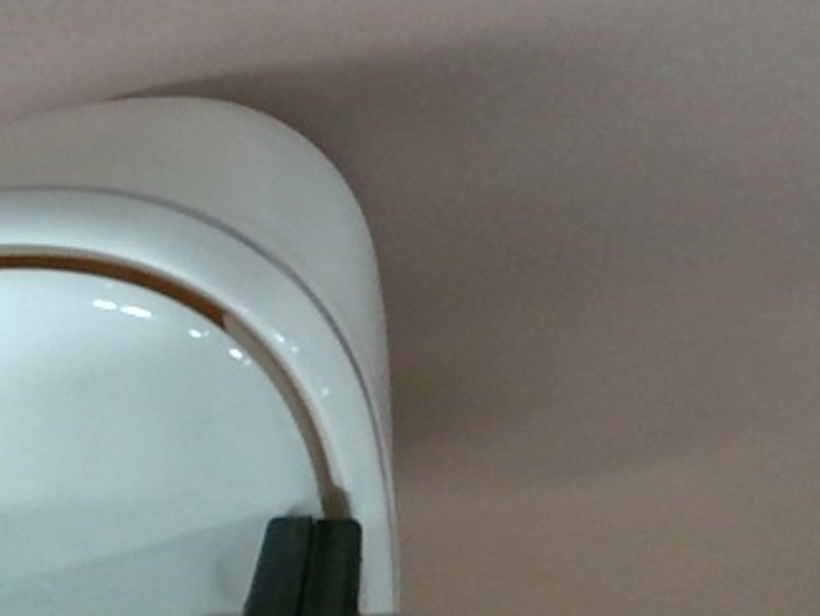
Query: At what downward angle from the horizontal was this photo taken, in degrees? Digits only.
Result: 68
